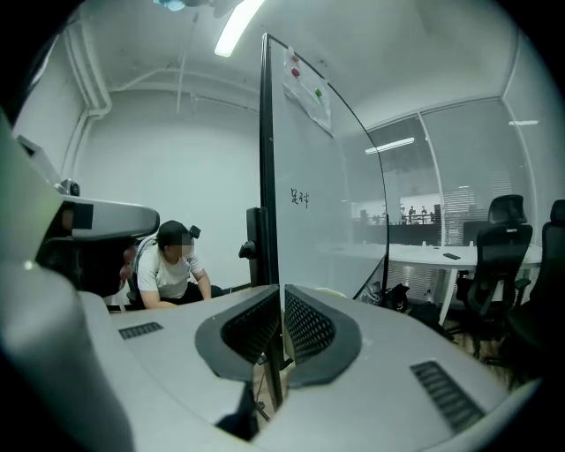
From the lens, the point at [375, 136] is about 53.1 inches away.
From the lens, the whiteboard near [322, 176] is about 10.5 inches away.
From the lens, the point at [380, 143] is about 52.6 inches away.
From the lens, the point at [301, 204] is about 8.6 inches away.
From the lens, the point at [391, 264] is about 41.3 inches away.
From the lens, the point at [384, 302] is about 38.1 inches away.
